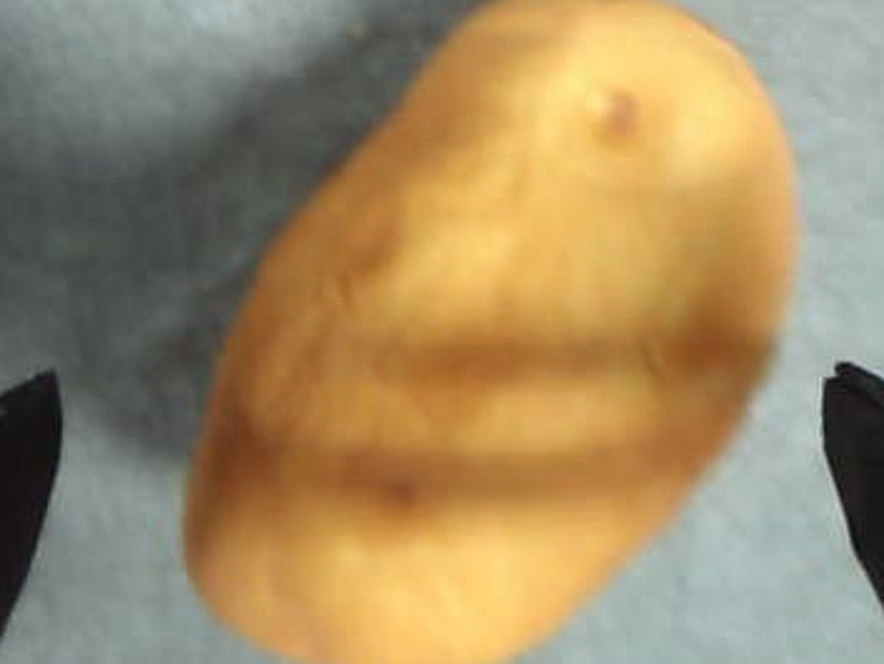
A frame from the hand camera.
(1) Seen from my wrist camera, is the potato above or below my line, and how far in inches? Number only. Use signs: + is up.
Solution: 0.5
